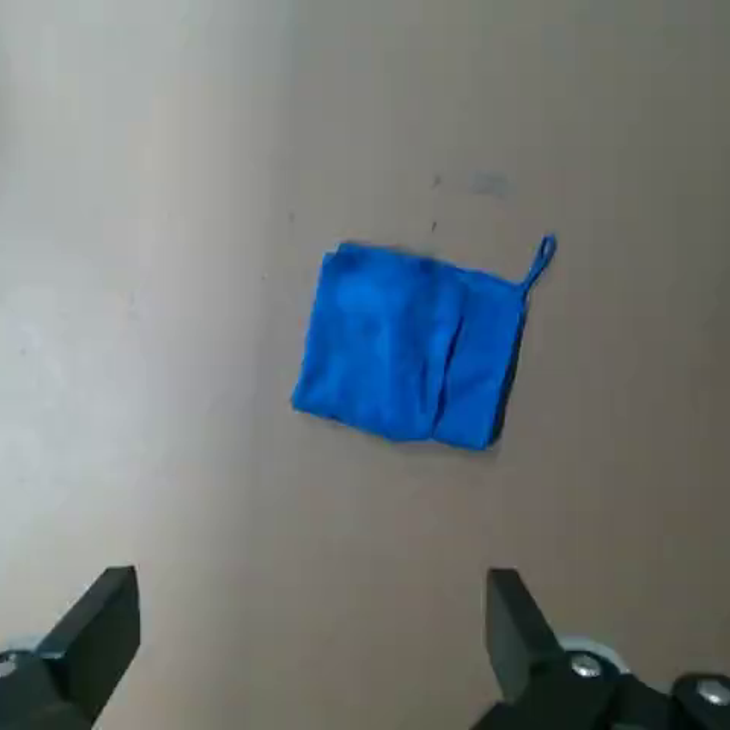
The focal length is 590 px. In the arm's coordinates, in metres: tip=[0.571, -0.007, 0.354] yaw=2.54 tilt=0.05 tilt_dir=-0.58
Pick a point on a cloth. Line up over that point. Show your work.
Cloth: at (412, 338)
Where the gripper would land: (360, 386)
Gap right in the picture ≈ 0.043 m
Gap up in the picture ≈ 0.039 m
Picture right, in the arm's axes = (cos(yaw), sin(yaw)) = (cos(2.54), sin(2.54)) = (-0.824, 0.566)
Picture up, in the arm's axes = (-sin(yaw), cos(yaw)) = (-0.566, -0.824)
Move = gap right × picture right + gap up × picture up = 0.043 × (-0.824, 0.566) + 0.039 × (-0.566, -0.824) = (-0.058, -0.008) m
New position = tip + move = (0.571, -0.007) + (-0.058, -0.008) = (0.513, -0.015) m
Length of the move = √((-0.058)² + (-0.008)²) = 0.059 m
Already lined up (within 0.02 m)? 0.059 ≥ 0.02, so no
